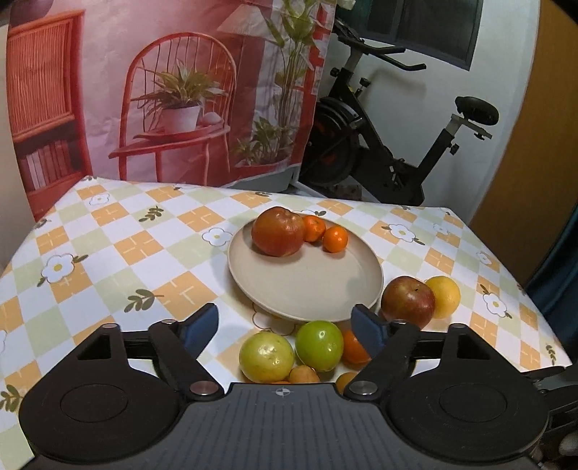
Operator: Guess how far the spot at (99, 68) is from the lens. Measure in mm.
Robot: 462
Operator: how far away is the spot at (261, 163) from the camera in this shot
Measure in mm.
Robot: 1187
Operator: What distance is the spot at (91, 280) from the camera at? Measure in mm.
Robot: 273
